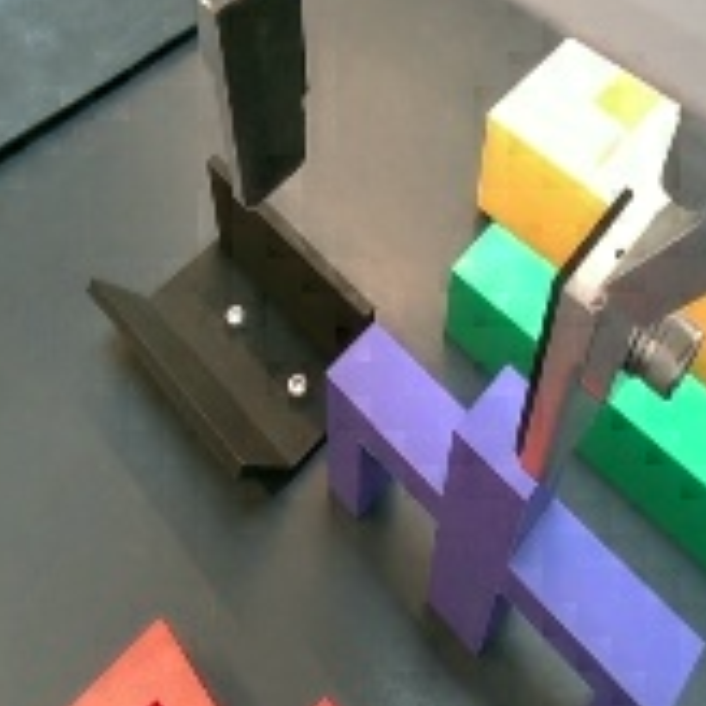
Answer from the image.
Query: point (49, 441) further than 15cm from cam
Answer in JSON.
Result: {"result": true}
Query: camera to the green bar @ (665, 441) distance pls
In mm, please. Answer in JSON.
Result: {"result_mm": 295}
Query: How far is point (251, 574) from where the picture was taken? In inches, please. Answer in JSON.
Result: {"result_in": 12}
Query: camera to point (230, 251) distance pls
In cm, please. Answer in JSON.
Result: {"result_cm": 39}
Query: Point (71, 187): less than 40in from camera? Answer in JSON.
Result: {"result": true}
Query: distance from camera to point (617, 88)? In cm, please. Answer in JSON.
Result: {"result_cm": 39}
